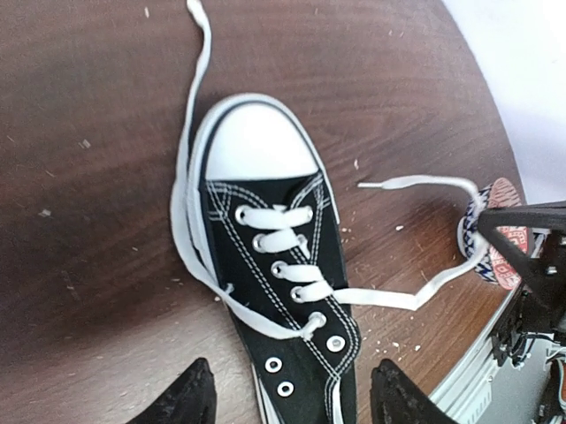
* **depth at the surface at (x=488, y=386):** 0.31 m
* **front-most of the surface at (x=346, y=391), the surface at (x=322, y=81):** the surface at (x=346, y=391)
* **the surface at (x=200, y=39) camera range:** 0.19 m
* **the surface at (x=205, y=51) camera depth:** 0.19 m
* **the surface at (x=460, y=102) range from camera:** 0.34 m
